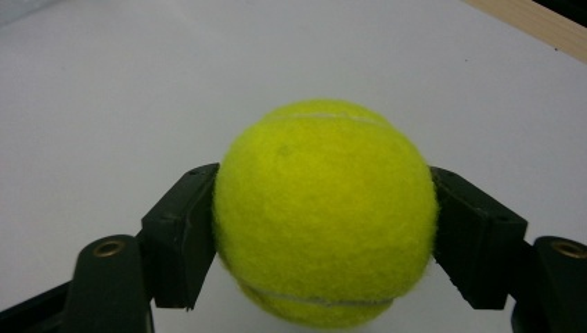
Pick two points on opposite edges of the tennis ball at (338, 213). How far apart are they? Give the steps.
Real size: about 5.9 cm
Endpoints: (215, 213), (436, 213)
Size in pixels = 436 - 215 = 221 px
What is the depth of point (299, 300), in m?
0.072
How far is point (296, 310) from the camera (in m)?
0.074
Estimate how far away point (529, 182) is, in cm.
20.6
